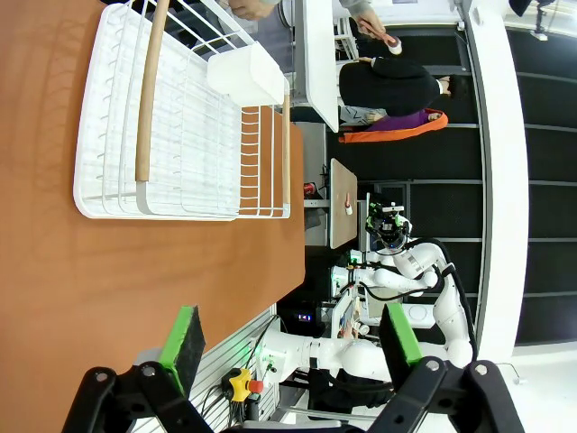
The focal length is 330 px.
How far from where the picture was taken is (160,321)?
49.4 cm

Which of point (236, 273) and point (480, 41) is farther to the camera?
point (480, 41)

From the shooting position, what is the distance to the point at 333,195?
2.077m

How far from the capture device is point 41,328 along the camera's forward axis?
28.8 centimetres

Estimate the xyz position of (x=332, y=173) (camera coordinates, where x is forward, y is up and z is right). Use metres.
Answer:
(2.094, 0.312, 0.290)

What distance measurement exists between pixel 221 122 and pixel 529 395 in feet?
14.210

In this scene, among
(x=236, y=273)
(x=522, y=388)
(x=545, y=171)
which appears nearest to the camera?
(x=236, y=273)

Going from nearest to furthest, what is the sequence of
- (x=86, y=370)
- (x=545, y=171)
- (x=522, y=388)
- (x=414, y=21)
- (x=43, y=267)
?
1. (x=43, y=267)
2. (x=86, y=370)
3. (x=522, y=388)
4. (x=545, y=171)
5. (x=414, y=21)

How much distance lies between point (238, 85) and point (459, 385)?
55.0 cm

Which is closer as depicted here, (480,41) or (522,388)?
(522,388)

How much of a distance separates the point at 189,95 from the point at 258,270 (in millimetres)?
480

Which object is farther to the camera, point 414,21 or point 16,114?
point 414,21

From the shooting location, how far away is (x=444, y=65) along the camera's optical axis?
3.991m

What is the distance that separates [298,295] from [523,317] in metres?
3.875

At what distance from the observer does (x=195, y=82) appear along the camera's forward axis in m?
0.578

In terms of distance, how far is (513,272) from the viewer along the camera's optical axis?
12.733 ft

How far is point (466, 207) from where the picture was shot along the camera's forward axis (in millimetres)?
4270

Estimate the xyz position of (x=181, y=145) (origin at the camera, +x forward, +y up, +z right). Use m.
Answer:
(0.535, 0.131, -0.183)

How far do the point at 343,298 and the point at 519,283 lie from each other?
3.360 meters

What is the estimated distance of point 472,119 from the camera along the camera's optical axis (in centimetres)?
402.4

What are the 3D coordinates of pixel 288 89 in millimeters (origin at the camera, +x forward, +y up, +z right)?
(677, 289, 1)

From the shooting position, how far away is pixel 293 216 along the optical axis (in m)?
1.130

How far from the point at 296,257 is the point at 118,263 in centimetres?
79.1
